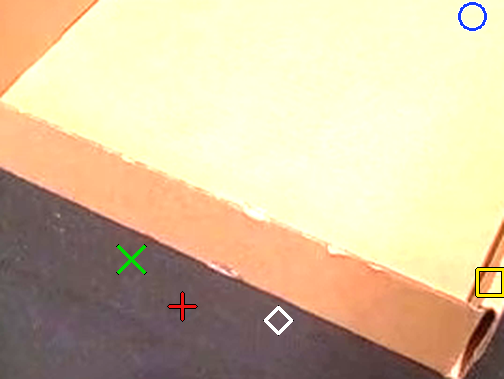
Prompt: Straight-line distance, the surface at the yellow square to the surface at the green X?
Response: 11.2 cm

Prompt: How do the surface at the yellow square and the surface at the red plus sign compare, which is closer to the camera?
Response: The surface at the yellow square

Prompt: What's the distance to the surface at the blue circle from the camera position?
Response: 32.3 cm

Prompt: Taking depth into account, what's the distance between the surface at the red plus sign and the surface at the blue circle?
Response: 18.6 cm

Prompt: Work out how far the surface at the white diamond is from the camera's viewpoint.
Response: 22.7 cm

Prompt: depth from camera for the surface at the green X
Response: 24.0 cm

